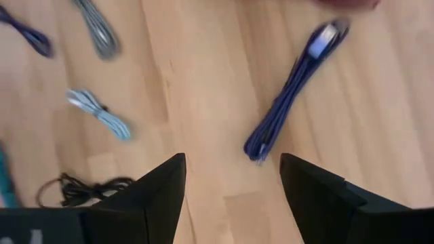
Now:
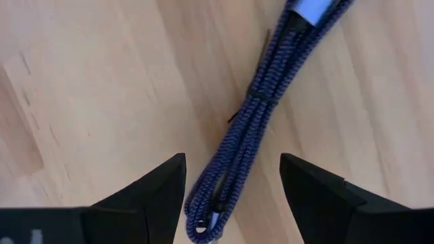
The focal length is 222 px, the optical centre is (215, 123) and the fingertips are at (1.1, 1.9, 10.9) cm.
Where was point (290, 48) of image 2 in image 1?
[305, 68]
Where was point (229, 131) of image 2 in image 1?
[271, 108]
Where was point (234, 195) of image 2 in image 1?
[271, 140]
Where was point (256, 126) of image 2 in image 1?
[286, 105]
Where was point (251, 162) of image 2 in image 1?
[282, 125]
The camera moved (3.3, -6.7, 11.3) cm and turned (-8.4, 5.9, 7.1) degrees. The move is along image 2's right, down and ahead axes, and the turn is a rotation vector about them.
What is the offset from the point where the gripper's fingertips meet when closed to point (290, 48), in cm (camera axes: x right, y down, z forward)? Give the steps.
In image 1: (305, 68)
Lens distortion: too large to triangulate
Depth ~ 10.9 cm
Right of the camera = (x - centre x) * depth / focal length = (290 - 215) * 10.9 / 222 = 3.7 cm
Down from the camera = (y - centre y) * depth / focal length = (48 - 123) * 10.9 / 222 = -3.7 cm
From the fingertips = (right, down, depth) - fingertips = (3.7, -3.7, 10.9) - (1.1, 1.9, 10.9) = (2.6, -5.6, 0.0) cm
If I closed now, would that point be between the fingertips? no
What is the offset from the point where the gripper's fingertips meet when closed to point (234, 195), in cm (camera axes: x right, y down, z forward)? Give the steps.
In image 1: (271, 140)
Lens distortion: small
With the camera's turn undone = (271, 140) rotated by (8.4, -5.9, -7.1) degrees = (247, 102)
Disparity in y = 102 - 195 = -93 px
Pixels from centre = 102 - 123 = -21 px
Depth = (focal length * move down - pixels from centre * move ahead) / disparity = (222 * (-6.7) - (-21) * 11.3) / (-93) = (-1487.4 - (-237.3)) / (-93) = -1250.1 / (-93) = 13.4 cm
Right of the camera = (x - centre x) * depth / focal length = (234 - 215) * 13.4 / 222 = 1.1 cm
Down from the camera = (y - centre y) * depth / focal length = (195 - 123) * 13.4 / 222 = 4.3 cm
From the fingertips = (right, down, depth) - fingertips = (1.1, 4.3, 13.4) - (1.1, 1.9, 10.9) = (0.0, 2.4, 2.5) cm
If I closed now, would that point be between the fingertips? no
